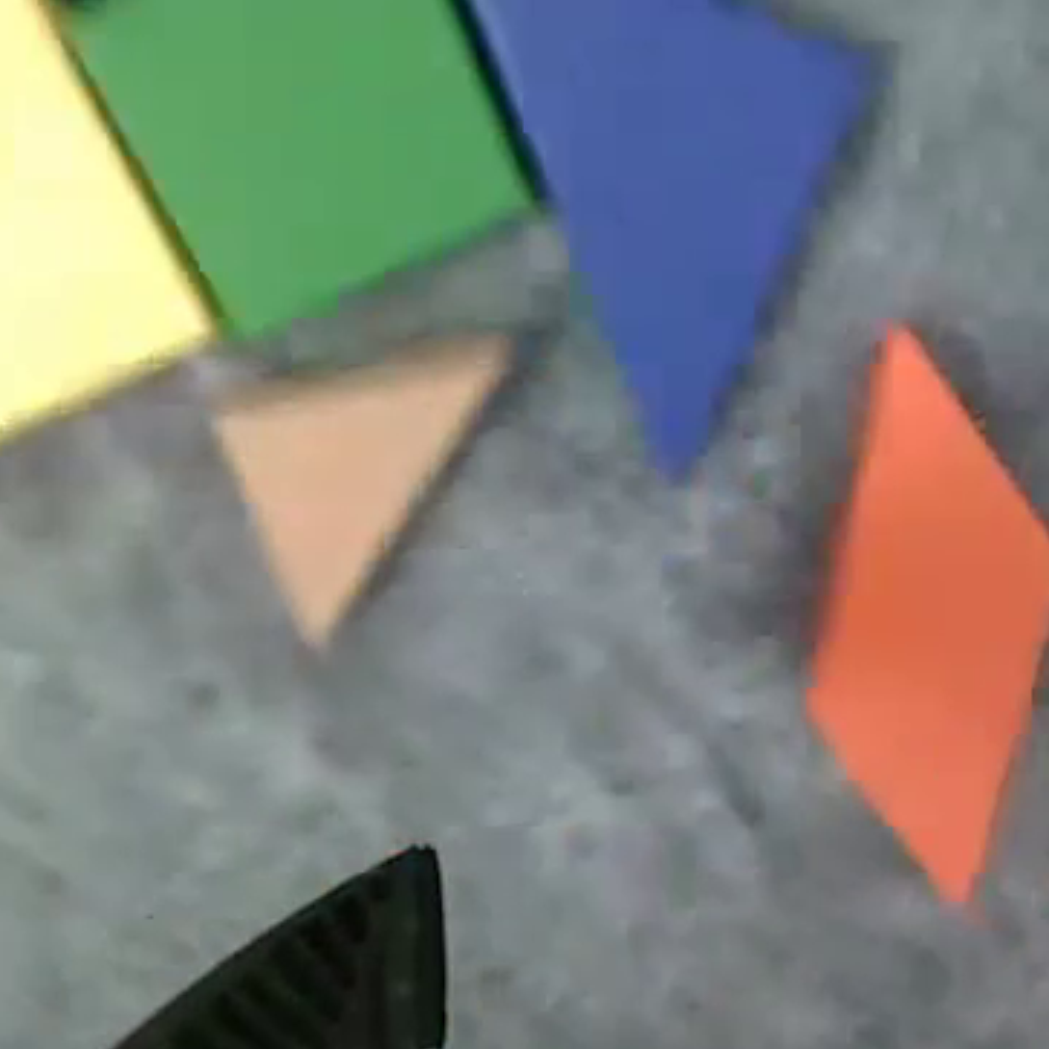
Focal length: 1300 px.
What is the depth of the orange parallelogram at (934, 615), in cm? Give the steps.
Physical size ≈ 2.7 cm
Opposite edges: (826, 591), (1048, 642)
Size in the image = sqrt((1048 - 826)^2 + (642 - 591)^2) = 228 px
Distance from the camera = focal length * physical size / size in the image = 1300 * 2.7 / 228 = 15.4 cm
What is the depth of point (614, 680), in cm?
17.6
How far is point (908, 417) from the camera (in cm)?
14.8
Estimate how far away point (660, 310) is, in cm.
14.6
